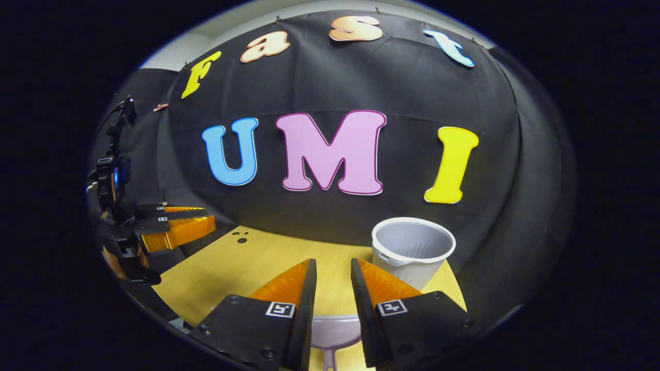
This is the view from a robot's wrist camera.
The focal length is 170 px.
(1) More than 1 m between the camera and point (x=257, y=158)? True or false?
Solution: False.
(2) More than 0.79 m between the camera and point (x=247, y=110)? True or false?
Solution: False.
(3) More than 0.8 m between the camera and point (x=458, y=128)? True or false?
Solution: False.
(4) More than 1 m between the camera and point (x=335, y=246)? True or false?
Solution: False.
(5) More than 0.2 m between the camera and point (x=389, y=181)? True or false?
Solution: True.
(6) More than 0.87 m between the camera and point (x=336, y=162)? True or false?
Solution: False.
